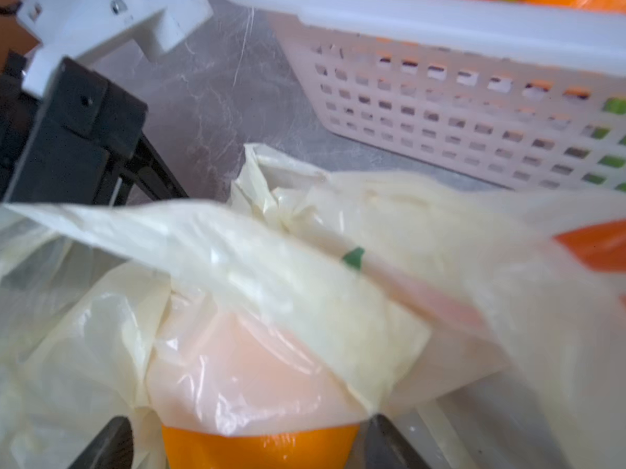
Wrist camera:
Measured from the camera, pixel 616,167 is 15 cm away.
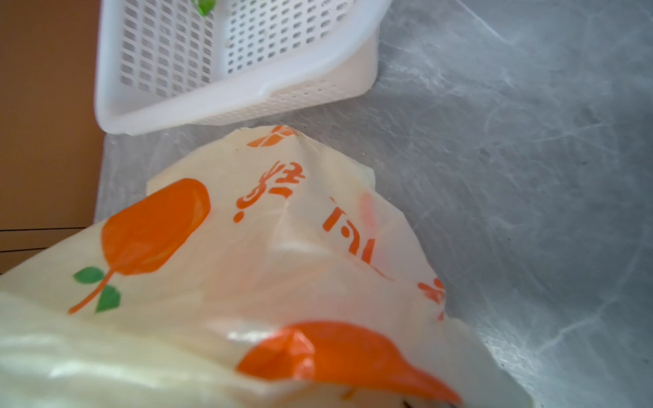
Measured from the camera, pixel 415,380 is 6 cm away.
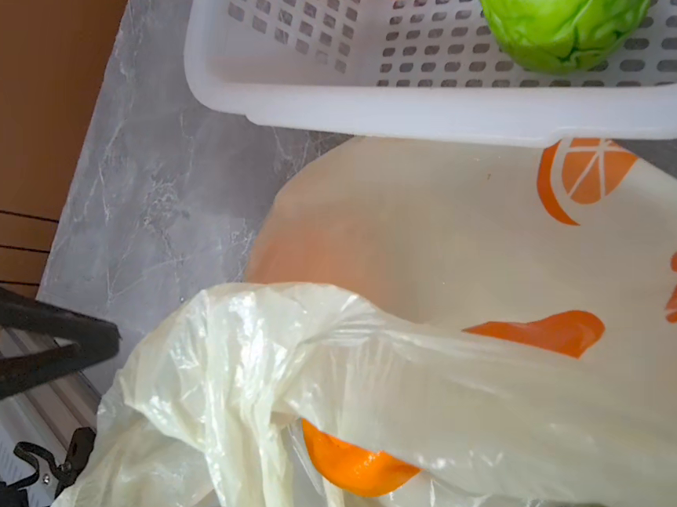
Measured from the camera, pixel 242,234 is 39 cm away.
